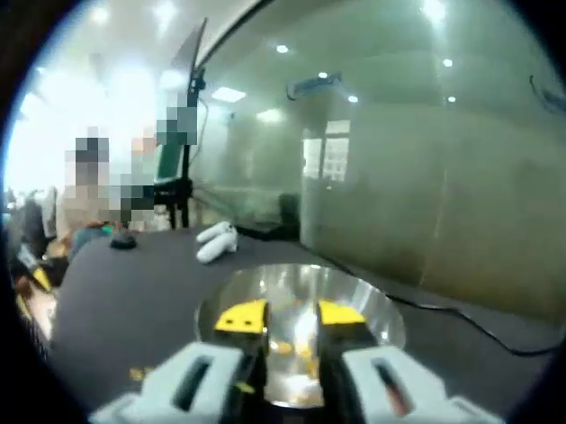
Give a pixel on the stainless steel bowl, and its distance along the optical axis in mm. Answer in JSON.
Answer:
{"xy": [374, 312], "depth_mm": 174}

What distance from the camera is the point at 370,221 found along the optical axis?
0.442 metres

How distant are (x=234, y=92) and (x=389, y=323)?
1180 millimetres

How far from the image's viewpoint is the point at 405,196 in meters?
0.363

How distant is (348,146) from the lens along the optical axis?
0.464m

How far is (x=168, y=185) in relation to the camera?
681 mm

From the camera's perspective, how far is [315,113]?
1.750 ft

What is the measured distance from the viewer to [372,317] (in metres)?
0.171

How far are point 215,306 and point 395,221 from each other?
406 millimetres

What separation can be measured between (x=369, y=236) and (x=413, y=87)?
40.1 centimetres

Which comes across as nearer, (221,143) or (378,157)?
(378,157)

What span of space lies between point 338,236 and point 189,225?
0.692 meters

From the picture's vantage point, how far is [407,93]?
310mm

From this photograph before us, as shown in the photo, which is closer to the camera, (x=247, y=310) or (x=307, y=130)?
(x=247, y=310)

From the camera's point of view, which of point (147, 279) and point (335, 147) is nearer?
point (147, 279)

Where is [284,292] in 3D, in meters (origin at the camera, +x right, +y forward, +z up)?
(0.002, 0.235, -0.106)

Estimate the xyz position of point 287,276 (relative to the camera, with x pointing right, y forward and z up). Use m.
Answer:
(0.006, 0.247, -0.088)

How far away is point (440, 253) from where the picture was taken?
29.9 cm
